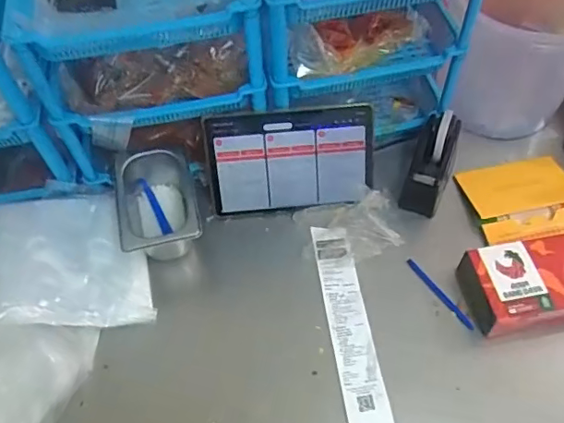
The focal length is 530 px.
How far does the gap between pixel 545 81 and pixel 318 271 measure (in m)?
0.46

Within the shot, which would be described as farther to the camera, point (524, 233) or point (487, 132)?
point (487, 132)

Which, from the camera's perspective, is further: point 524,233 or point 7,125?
point 524,233

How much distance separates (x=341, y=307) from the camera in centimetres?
75.4

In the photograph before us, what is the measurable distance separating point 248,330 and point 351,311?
0.482ft

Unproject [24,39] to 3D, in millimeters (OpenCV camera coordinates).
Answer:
(-287, -192, 599)

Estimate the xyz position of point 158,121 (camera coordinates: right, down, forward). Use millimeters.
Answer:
(-173, -126, 749)

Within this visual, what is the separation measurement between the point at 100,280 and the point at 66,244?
0.249 ft

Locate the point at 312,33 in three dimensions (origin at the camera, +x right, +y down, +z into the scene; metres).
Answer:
(0.045, -0.262, 0.782)

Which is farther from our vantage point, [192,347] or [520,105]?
[520,105]

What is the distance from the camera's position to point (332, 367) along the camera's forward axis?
70.5 cm

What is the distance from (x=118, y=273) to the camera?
0.76 metres

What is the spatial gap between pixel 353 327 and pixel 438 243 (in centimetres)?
20.0

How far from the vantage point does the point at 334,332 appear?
0.73m

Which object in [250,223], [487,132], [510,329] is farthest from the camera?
[487,132]

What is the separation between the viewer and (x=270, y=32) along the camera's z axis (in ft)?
2.22

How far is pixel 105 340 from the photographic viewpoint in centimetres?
74.0

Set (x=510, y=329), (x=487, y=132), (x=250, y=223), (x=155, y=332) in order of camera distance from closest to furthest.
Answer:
(x=510, y=329) → (x=155, y=332) → (x=250, y=223) → (x=487, y=132)

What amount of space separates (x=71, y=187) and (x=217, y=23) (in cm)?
36.4

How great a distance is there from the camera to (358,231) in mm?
787

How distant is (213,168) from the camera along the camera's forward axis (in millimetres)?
809

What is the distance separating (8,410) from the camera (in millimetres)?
654

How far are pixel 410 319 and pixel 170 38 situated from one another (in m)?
0.49
